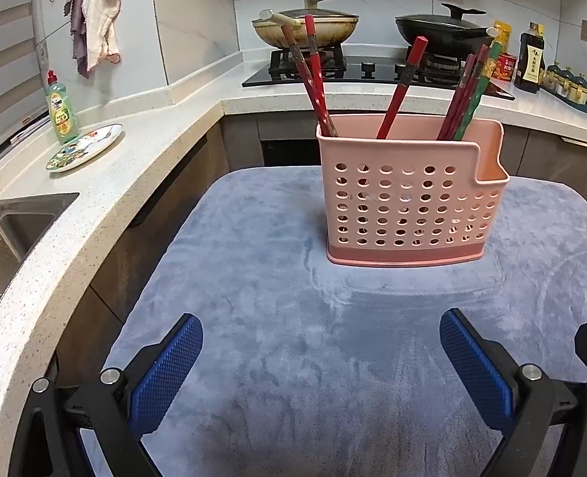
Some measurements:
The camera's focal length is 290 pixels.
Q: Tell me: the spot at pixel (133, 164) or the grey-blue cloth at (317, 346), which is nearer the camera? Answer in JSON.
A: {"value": "grey-blue cloth at (317, 346)"}
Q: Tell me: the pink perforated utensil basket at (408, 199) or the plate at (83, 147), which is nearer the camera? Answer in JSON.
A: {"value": "pink perforated utensil basket"}
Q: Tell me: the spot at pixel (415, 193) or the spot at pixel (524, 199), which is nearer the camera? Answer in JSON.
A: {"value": "spot at pixel (415, 193)"}
